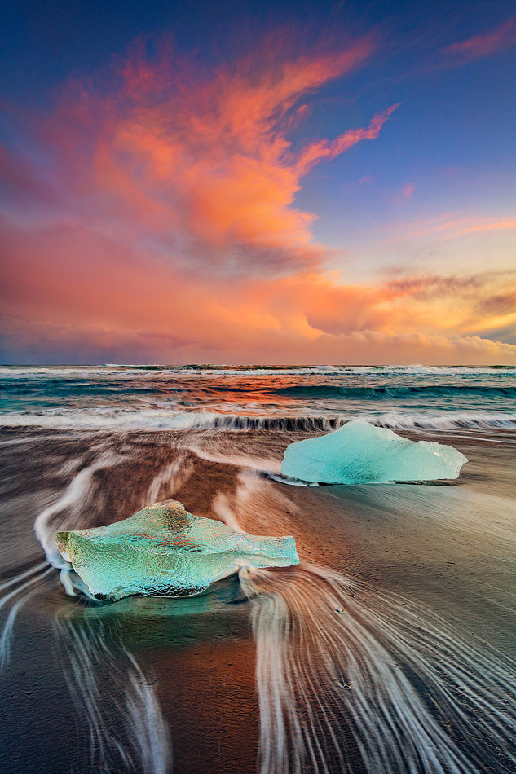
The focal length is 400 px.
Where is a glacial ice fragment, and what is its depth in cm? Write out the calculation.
Pixel: (166, 552)
Edges: (63, 556), (295, 547)
Apparent span = sqrt((295 - 63)**2 + (556 - 547)**2) = 232 px
Real span ~ 88.0 cm
Distance from the camera = focal length * real span / apparent span = 400 * 88.0 / 232 = 151.7 cm
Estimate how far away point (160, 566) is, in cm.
148.7
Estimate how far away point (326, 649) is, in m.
1.231
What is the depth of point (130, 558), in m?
1.491
